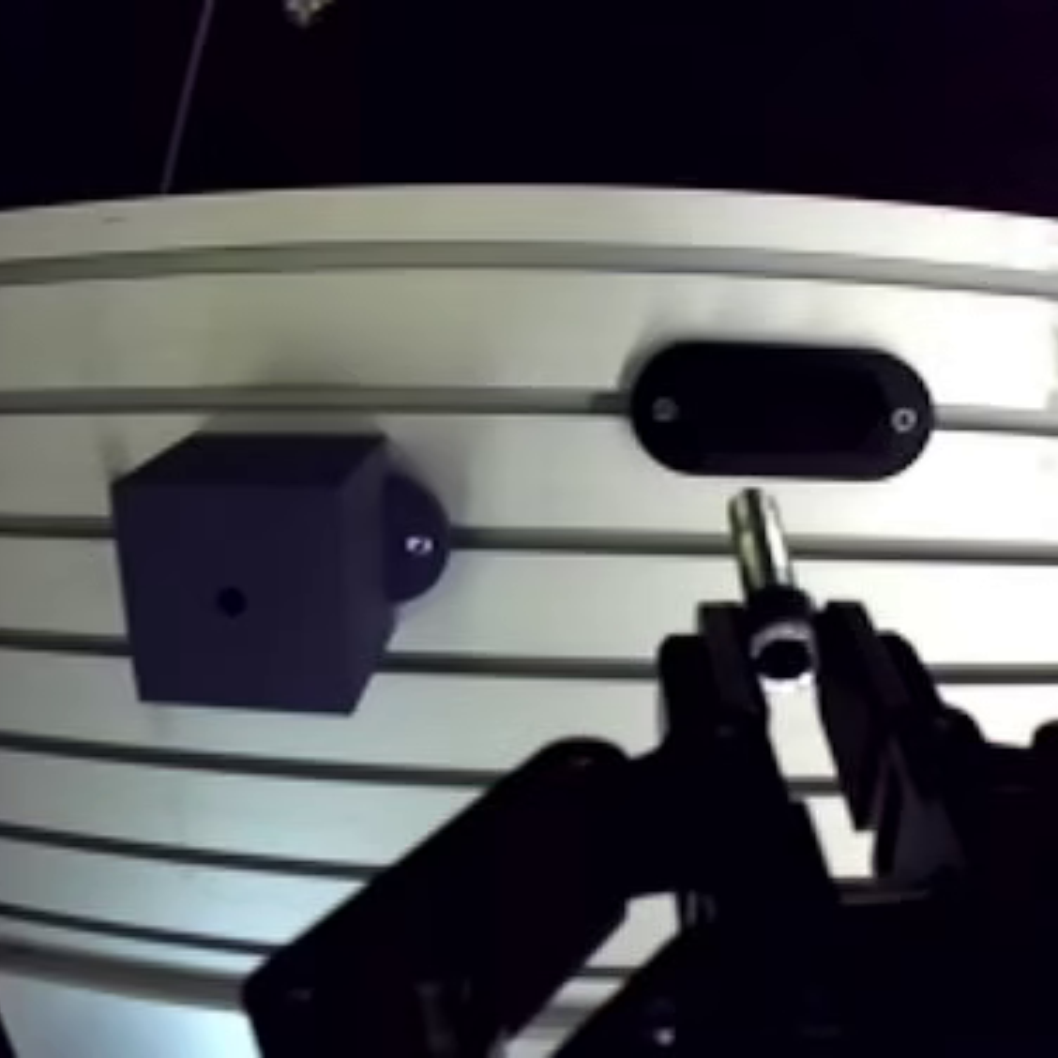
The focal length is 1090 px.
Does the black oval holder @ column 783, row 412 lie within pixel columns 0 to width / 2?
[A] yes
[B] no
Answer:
[B]
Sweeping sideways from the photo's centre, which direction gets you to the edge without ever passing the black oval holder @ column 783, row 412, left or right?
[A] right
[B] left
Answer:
[B]
